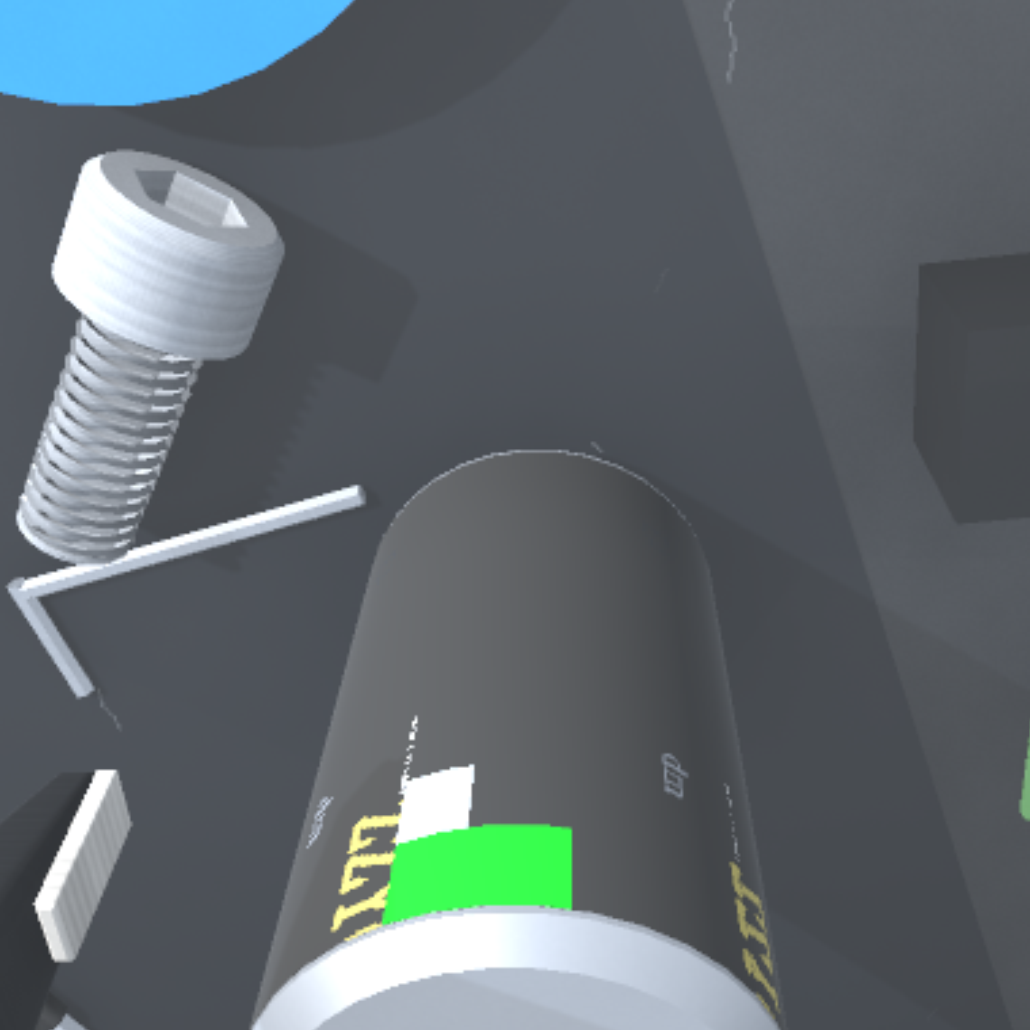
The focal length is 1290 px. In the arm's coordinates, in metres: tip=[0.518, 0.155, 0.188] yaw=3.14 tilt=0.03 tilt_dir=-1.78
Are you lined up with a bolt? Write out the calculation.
Bolt: pixel (139, 340)
Where the gripper would land: (580, 385)
Error right in the image: about -0.066 m
Error up in the image: about 0.020 m
Image right, in the arm's axes = (cos(yaw), sin(yaw)) = (cos(3.14), sin(3.14)) = (-1.000, 0.002)
Image up, in the arm's axes = (-sin(yaw), cos(yaw)) = (-0.002, -1.000)
Move = error right * image right + error up * image up = -0.066 * (-1.000, 0.002) + 0.020 * (-0.002, -1.000) = (0.066, -0.020) m
Goal = tip + move = (0.518, 0.155) + (0.066, -0.020) = (0.584, 0.135) m
Distance to move = sqrt(0.066^2 + (-0.020)^2) = 0.069 m
Lined up (within 0.02 m)? 0.069 >= 0.02, so no
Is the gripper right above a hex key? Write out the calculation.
Hex key: pixel (158, 554)
Where the gripper would land: (580, 385)
Error right in the image: about -0.080 m
Error up in the image: about -0.032 m
Image right, in the arm's axes = (cos(yaw), sin(yaw)) = (cos(3.14), sin(3.14)) = (-1.000, 0.002)
Image up, in the arm's axes = (-sin(yaw), cos(yaw)) = (-0.002, -1.000)
Move = error right * image right + error up * image up = -0.080 * (-1.000, 0.002) + (-0.032) * (-0.002, -1.000) = (0.080, 0.032) m
Goal = tip + move = (0.518, 0.155) + (0.080, 0.032) = (0.598, 0.187) m
Distance to move = sqrt(0.080^2 + 0.032^2) = 0.086 m
Lined up (within 0.02 m)? 0.086 >= 0.02, so no
